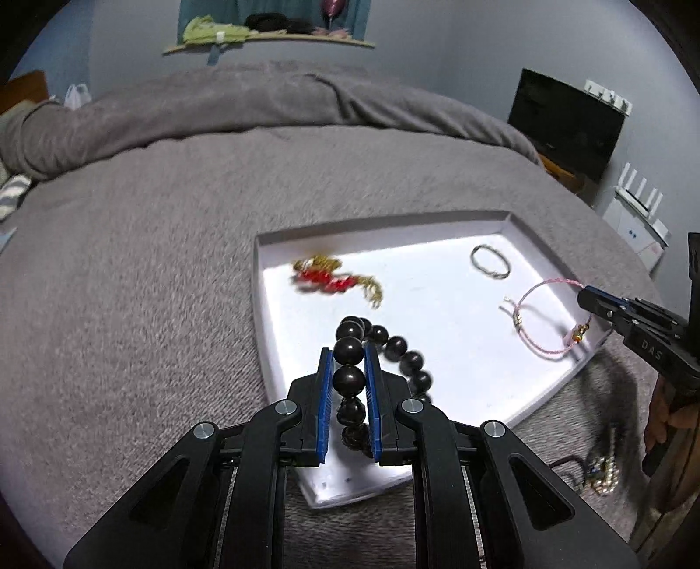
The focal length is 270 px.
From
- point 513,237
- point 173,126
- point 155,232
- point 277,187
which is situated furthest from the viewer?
point 173,126

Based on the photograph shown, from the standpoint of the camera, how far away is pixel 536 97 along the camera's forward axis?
978 millimetres

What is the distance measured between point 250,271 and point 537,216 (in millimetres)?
453

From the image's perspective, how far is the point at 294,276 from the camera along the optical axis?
0.22m

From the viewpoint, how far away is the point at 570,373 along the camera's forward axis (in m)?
0.17

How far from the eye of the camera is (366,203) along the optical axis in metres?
0.31

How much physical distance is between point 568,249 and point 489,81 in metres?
1.94

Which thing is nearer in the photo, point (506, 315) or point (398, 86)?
point (506, 315)

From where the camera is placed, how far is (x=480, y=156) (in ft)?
1.82

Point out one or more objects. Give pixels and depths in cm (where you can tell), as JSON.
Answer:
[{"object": "dark bead bracelet", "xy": [350, 350]}, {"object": "cord bracelet", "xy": [543, 315]}, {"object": "grey bed", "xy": [131, 284], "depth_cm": 18.7}, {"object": "thin silver bangle", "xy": [490, 261]}]

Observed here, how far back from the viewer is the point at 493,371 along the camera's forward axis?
0.17 m

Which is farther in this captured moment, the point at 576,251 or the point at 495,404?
the point at 576,251

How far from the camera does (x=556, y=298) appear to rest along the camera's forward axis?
234 millimetres

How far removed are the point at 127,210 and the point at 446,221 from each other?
0.40 m

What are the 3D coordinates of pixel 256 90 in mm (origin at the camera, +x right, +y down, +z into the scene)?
(-217, -458, 470)

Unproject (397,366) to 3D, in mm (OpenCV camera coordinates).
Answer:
(32, 52, 174)

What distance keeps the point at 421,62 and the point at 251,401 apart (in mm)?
2649

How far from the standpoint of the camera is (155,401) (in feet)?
0.43
